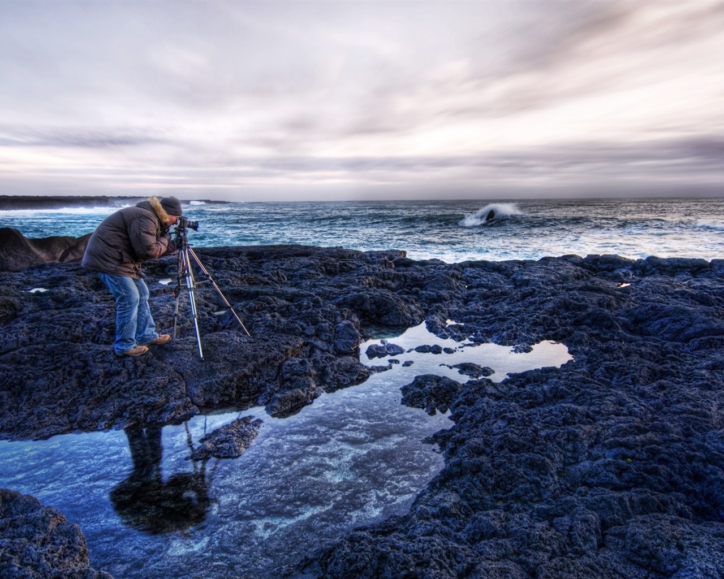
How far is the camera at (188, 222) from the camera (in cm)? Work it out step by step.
Edge pixels: (178, 221), (198, 227)
Physical size ≈ 28.5 cm
Size in pixels = √((198 − 178)² + (227 − 221)²) = 21 px
Focal length ≈ 390 px
Depth = focal length × physical size ÷ size in pixels = 390 × 28.5 ÷ 21 = 529.3 cm
